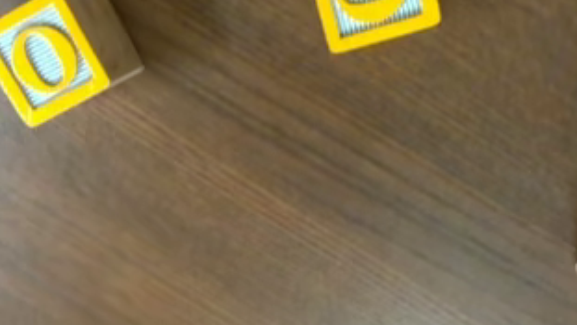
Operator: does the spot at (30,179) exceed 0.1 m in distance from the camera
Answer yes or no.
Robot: Yes.
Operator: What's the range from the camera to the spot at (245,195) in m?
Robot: Around 0.212 m.
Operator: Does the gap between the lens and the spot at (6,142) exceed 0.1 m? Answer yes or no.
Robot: Yes.
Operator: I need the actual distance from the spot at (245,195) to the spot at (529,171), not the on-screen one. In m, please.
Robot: Around 0.096 m.
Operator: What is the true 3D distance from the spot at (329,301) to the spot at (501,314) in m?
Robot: Around 0.063 m.
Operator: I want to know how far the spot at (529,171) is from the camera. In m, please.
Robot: Around 0.198 m.
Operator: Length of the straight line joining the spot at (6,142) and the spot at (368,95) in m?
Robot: Around 0.128 m.
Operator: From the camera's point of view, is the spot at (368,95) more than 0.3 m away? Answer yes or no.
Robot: No.
